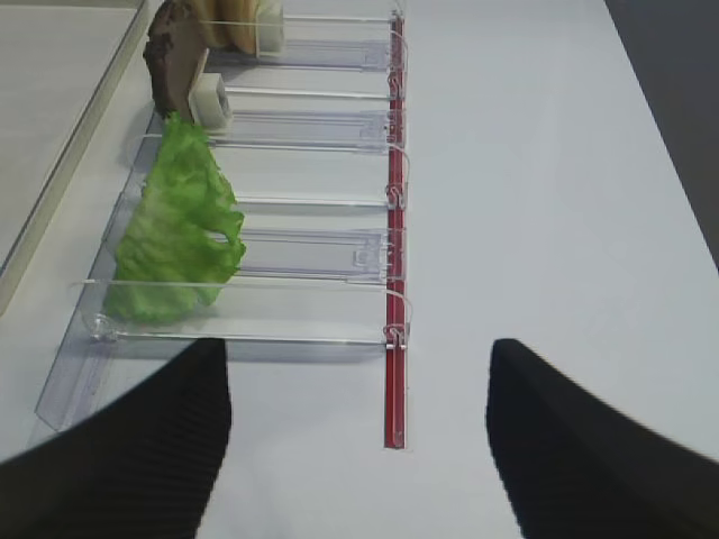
Of the spot at (394, 207) and the spot at (552, 97), the camera is farther from the spot at (552, 97).
Taking the spot at (671, 323) as the reference, the spot at (492, 70) is farther away by fifteen centimetres.
From where the picture was taken, the red strip at (393, 225) is about thirty-seven centimetres away.
In this image, the depth of the spot at (520, 127) is roughly forty-three centimetres.
In this image, the depth of the spot at (665, 135) is roughly forty-three centimetres.
The estimated depth of the spot at (604, 124) from the camera is forty-three centimetres.
Measured in 3D, the distance from the red strip at (393, 225) to the spot at (552, 97) is nineteen centimetres.
